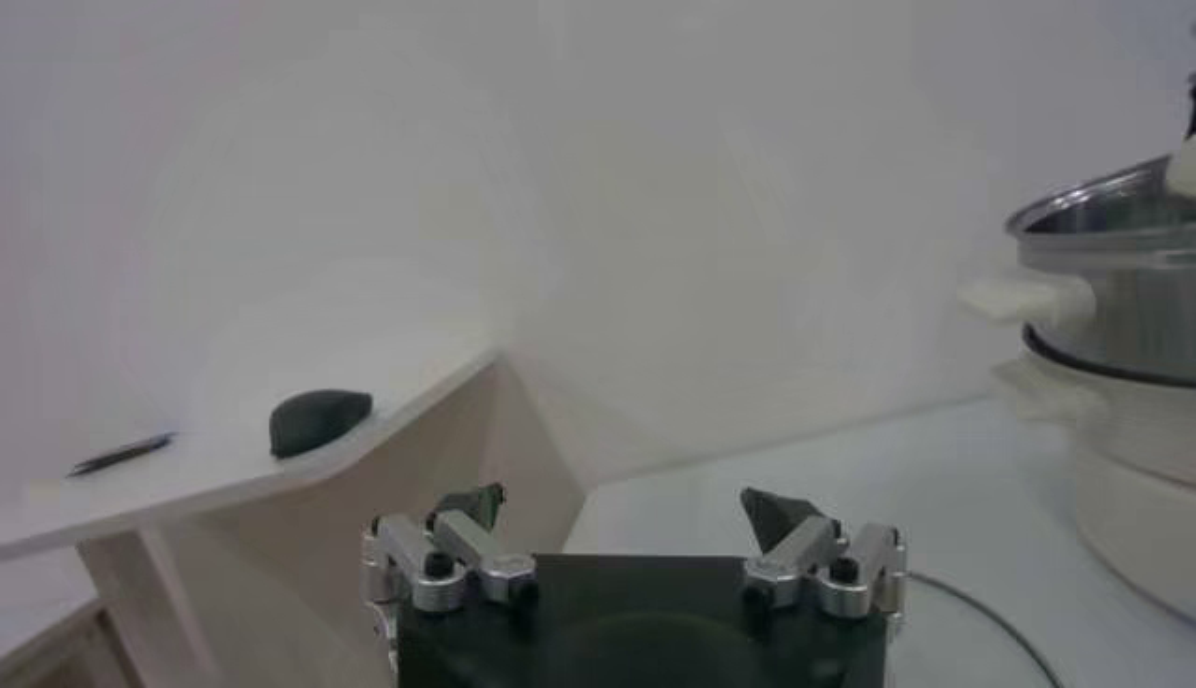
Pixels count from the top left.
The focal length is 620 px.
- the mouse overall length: 3.5 inches.
